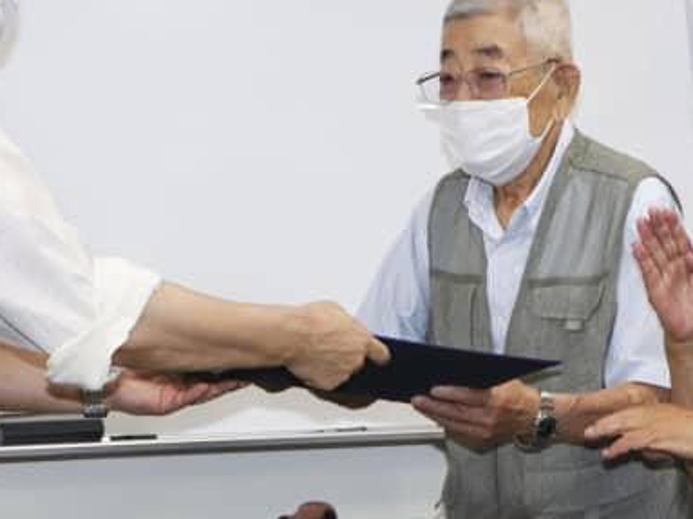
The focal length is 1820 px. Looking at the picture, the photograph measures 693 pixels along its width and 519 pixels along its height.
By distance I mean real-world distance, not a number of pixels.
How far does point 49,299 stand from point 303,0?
1.73 m

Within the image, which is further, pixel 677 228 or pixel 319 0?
pixel 319 0

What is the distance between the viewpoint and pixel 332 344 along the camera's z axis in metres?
2.43

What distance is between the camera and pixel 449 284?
9.59 feet

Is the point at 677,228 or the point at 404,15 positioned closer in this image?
the point at 677,228

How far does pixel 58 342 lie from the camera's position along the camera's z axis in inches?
83.2

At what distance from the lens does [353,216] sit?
3.73 m

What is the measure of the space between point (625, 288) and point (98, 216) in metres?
1.23

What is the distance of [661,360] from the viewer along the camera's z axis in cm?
279

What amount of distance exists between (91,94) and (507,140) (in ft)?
3.38

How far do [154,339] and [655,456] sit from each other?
0.86 metres

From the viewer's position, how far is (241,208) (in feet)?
12.1

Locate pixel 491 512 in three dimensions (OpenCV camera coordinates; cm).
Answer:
(23, 40, 289)

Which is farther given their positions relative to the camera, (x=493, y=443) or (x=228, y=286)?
(x=228, y=286)

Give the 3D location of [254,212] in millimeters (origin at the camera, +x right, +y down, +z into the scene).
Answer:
(-186, -95, 3692)

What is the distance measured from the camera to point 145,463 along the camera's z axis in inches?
146

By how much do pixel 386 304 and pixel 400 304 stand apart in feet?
0.11

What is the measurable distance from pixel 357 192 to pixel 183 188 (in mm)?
356

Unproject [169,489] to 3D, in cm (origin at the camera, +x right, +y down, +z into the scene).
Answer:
(-36, 47, 374)

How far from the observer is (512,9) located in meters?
2.94

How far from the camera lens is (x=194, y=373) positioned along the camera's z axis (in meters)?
2.49
